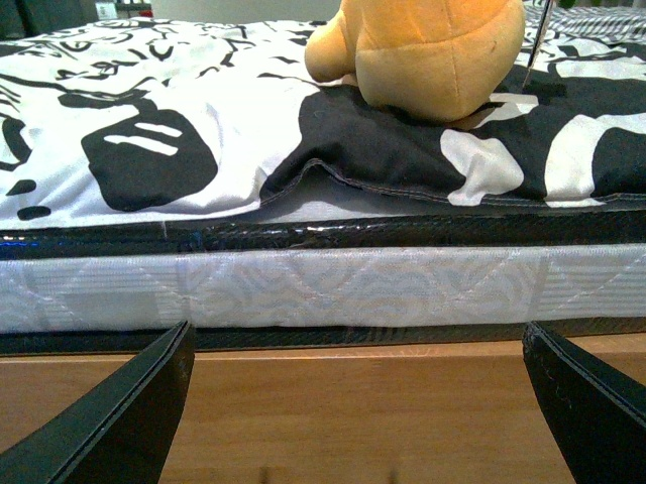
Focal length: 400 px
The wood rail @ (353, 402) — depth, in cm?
roughly 26.2cm
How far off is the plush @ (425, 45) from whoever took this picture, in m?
roughly 0.211m
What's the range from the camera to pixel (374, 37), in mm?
roughly 230mm
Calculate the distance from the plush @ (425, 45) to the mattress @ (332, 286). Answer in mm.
roughly 141mm
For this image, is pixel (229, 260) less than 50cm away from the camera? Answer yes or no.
yes
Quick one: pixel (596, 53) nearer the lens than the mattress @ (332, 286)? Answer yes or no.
no
